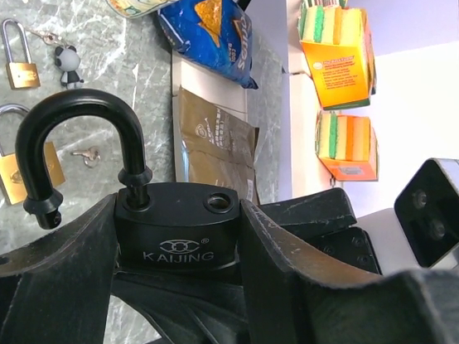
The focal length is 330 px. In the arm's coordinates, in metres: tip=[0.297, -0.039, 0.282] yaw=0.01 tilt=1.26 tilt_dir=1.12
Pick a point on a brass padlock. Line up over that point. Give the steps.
Brass padlock: at (5, 165)
Going straight down, the gripper lands at: (181, 203)
Gap right in the image ≈ 0.031 m (measured parallel to the ground, though from here the point appears left of the landing spot)
Gap up in the image ≈ 0.041 m
Image right, in the arm's axes = (cos(yaw), sin(yaw)) = (cos(0.01), sin(0.01)) = (1.000, 0.010)
Image up, in the arm's axes = (-sin(yaw), cos(yaw)) = (-0.010, 1.000)
Move = gap right × image right + gap up × image up = 0.031 × (1.000, 0.010) + 0.041 × (-0.010, 1.000) = (0.031, 0.041) m
New position = tip + move = (0.297, -0.039) + (0.031, 0.041) = (0.328, 0.002) m
Length of the move = √(0.031² + 0.041²) = 0.051 m
Lined up before the move (within 0.02 m)? 0.051 ≥ 0.02, so no
